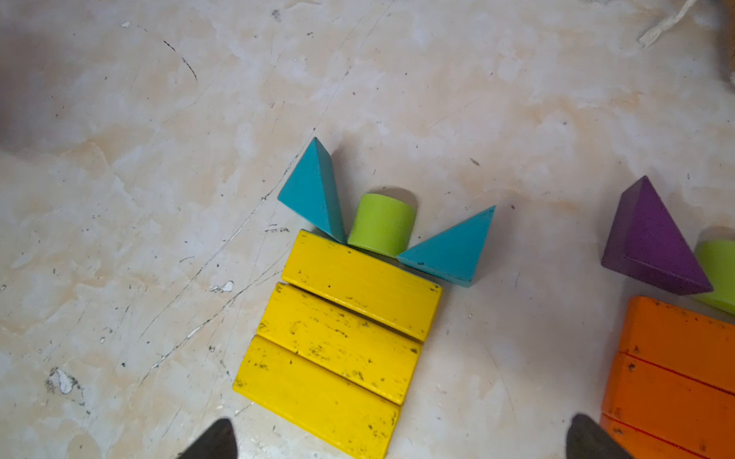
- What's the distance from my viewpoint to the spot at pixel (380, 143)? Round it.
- Around 10 in.
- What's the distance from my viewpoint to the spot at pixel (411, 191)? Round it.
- Around 9 in.
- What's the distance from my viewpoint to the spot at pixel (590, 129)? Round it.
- Around 9 in.
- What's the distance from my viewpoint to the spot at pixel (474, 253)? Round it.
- Around 7 in.
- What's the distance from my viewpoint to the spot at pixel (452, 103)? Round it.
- Around 10 in.
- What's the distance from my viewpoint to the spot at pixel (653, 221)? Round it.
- Around 7 in.
